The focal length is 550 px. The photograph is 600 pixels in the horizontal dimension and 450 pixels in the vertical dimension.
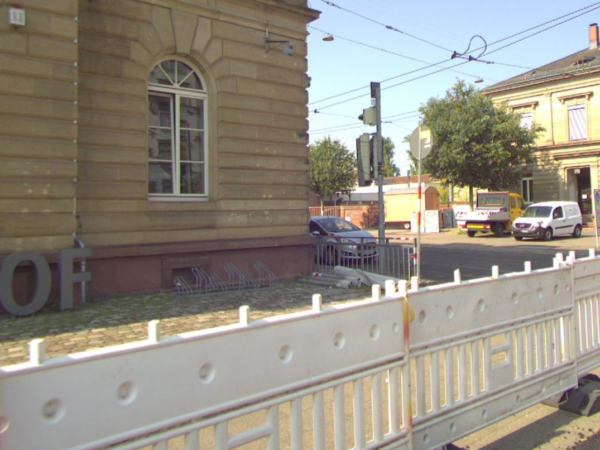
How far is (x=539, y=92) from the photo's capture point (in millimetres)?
36042

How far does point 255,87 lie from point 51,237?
5.06m

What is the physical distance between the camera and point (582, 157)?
33.9 metres

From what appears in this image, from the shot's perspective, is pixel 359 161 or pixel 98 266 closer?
pixel 98 266

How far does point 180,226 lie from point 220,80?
2.96 metres

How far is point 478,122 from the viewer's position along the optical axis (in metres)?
31.0

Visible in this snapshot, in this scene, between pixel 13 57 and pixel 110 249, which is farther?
pixel 110 249

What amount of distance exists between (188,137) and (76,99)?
642 centimetres

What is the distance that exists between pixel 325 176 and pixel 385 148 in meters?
25.9

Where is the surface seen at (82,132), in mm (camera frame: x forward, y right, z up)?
(9454, -3669, 1513)

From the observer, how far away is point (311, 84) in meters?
13.8

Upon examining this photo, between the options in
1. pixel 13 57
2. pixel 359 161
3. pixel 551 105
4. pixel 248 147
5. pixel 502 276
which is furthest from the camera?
pixel 551 105

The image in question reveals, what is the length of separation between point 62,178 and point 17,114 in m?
1.13

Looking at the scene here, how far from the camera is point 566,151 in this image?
34.6 m

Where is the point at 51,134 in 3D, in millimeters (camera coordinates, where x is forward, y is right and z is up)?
(8686, -3858, 1366)

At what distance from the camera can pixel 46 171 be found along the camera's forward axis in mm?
8665

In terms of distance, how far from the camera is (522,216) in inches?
1053

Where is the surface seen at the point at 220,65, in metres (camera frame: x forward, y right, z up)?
(11.11, -1.61, 3.13)

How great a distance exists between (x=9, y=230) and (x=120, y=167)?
2.14 m

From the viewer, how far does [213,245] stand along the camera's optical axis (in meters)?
10.9

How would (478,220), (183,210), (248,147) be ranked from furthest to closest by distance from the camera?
(478,220), (248,147), (183,210)

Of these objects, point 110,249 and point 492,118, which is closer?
point 110,249

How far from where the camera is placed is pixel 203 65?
11003mm
